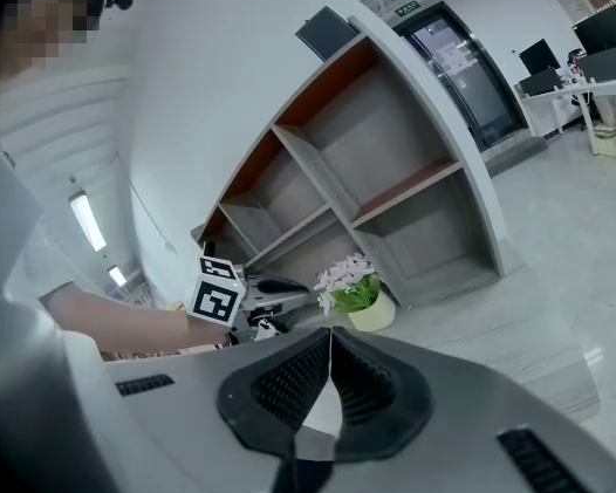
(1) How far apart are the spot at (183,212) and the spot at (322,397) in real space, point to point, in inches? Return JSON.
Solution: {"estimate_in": 46.6}
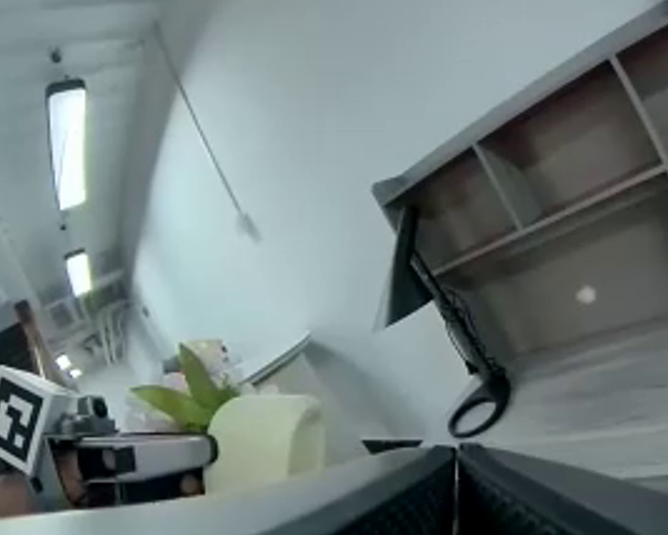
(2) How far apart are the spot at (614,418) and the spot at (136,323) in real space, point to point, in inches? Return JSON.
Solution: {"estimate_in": 241.5}
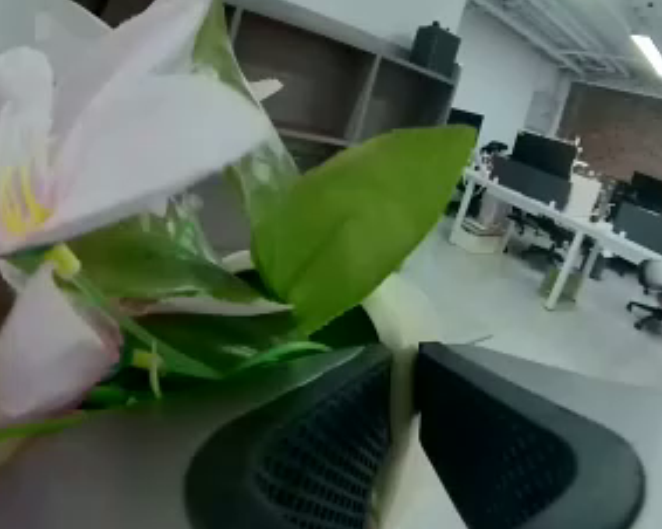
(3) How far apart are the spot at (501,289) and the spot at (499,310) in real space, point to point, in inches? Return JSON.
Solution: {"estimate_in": 15.2}
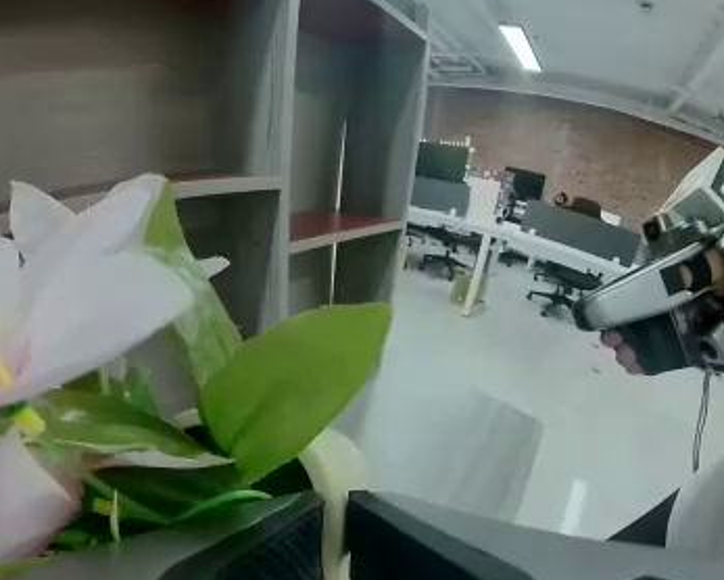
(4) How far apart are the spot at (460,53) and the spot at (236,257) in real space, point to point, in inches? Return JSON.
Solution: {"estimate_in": 193.6}
